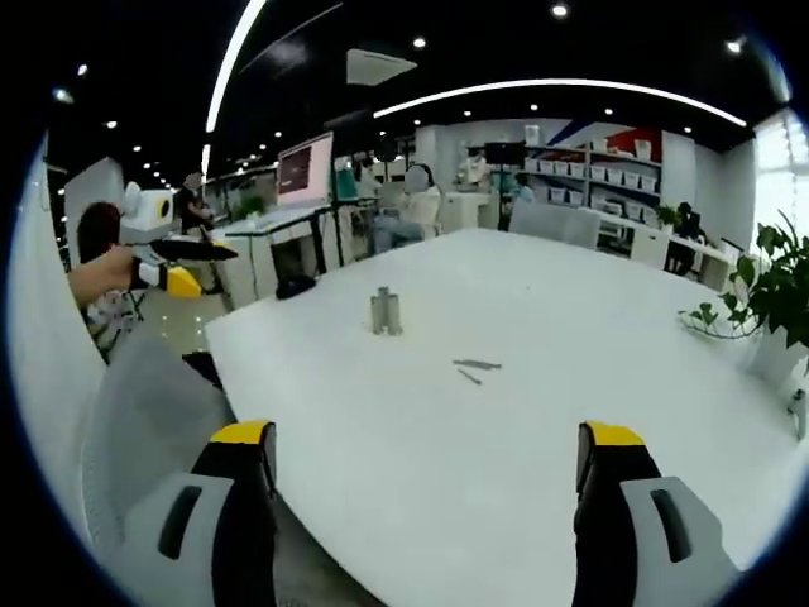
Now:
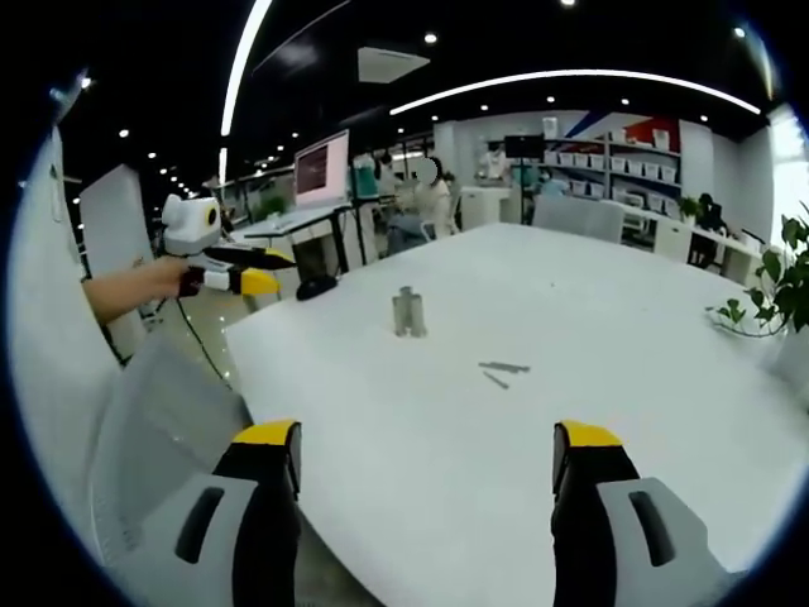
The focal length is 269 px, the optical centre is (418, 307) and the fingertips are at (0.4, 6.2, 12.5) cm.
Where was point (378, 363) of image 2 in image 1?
[356, 360]
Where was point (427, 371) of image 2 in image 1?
[404, 367]
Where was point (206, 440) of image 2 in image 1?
[189, 435]
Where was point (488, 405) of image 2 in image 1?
[462, 402]
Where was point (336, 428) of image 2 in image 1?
[315, 422]
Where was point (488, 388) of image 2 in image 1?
[463, 385]
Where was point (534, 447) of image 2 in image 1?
[511, 444]
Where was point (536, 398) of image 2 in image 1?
[511, 395]
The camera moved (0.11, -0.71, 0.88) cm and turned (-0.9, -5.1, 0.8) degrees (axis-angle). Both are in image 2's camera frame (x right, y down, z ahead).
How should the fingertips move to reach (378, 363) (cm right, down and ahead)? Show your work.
Match in image 1: (356, 360)
Lens distortion: small
With the camera's turn undone = (356, 360) rotated by (0.9, 5.1, -0.8) degrees = (382, 355)
Shift in y = 355 - 363 = -8 px, too small to triangulate
Depth by eye ~ 36.4 cm
Right of the camera ~ -5.5 cm
Down from the camera ~ 7.8 cm
Offset = (right, down, depth) - fingertips = (-5.5, 7.8, 36.4) - (0.4, 6.2, 12.5) = (-5.9, 1.6, 23.9) cm
Would the fingertips close on that exact spot? no
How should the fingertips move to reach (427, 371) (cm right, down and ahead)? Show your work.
Match in image 1: (404, 367)
Lens distortion: small
With the camera's turn undone = (404, 367) rotated by (0.9, 5.1, -0.8) degrees = (429, 363)
Shift in y = 363 - 371 = -8 px, too small to triangulate
Depth by eye ~ 34.3 cm
Right of the camera = (x - centre x) * depth / focal length = (427 - 418) * 34.3 / 269 = 1.1 cm
Down from the camera = (y - centre y) * depth / focal length = (371 - 307) * 34.3 / 269 = 8.2 cm
Offset = (right, down, depth) - fingertips = (1.1, 8.2, 34.3) - (0.4, 6.2, 12.5) = (0.7, 2.0, 21.8) cm
Would the fingertips close on that exact spot? no
